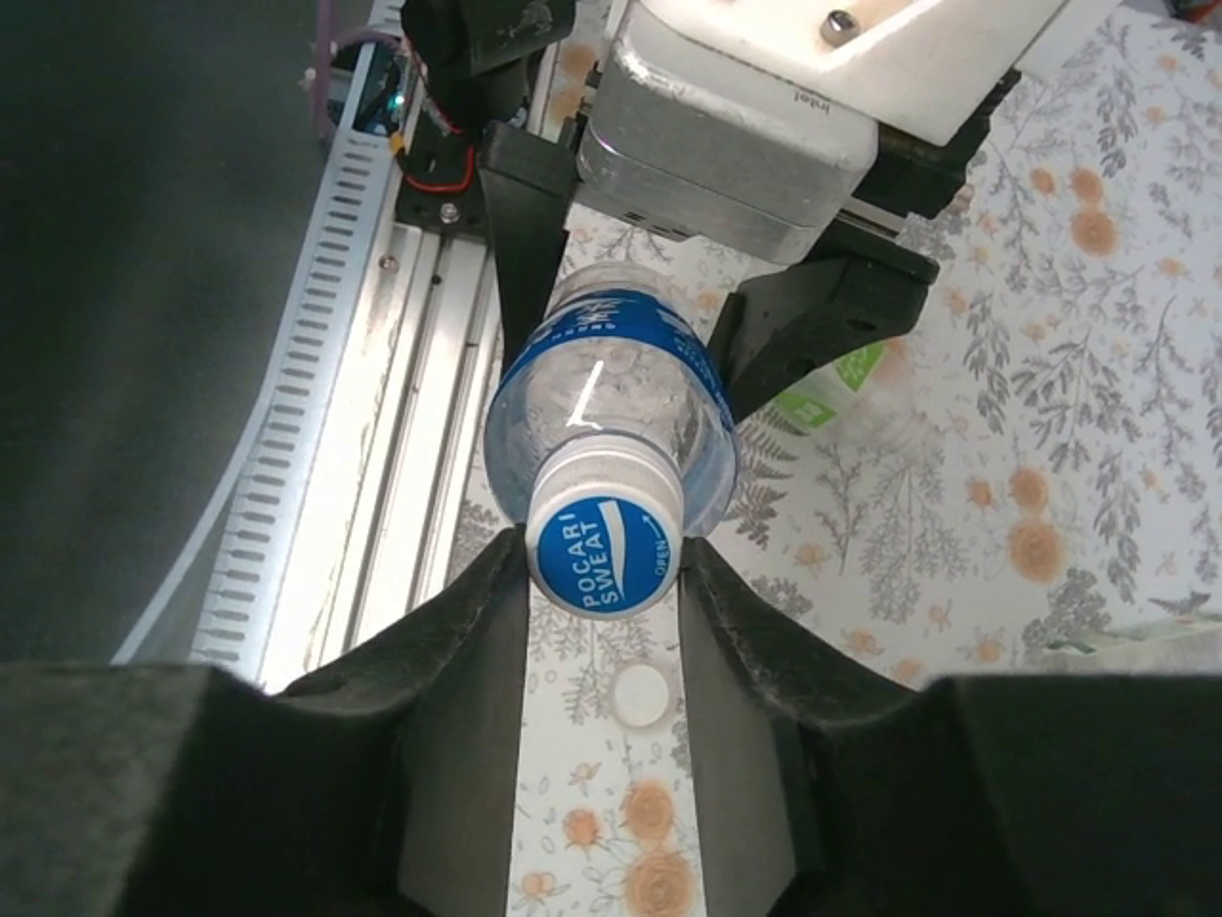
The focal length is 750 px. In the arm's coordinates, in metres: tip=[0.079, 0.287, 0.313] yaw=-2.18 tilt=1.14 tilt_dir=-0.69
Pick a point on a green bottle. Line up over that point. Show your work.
Green bottle: at (829, 392)
Spot straight below the gripper: (605, 552)
Offset right in the picture ~ 0.175 m
Offset up in the picture ~ 0.134 m
Picture right, in the arm's axes = (cos(yaw), sin(yaw)) = (cos(-2.18), sin(-2.18)) = (-0.572, -0.820)
Picture up, in the arm's axes = (-sin(yaw), cos(yaw)) = (0.820, -0.572)
Move = offset right * picture right + offset up * picture up = 0.175 * (-0.572, -0.820) + 0.134 * (0.820, -0.572) = (0.010, -0.220) m
Target = tip + move = (0.079, 0.287) + (0.010, -0.220) = (0.089, 0.067) m
Distance to move = sqrt(0.010**2 + (-0.220)**2) = 0.220 m
Lined up already (within 0.02 m)? 0.220 >= 0.02, so no
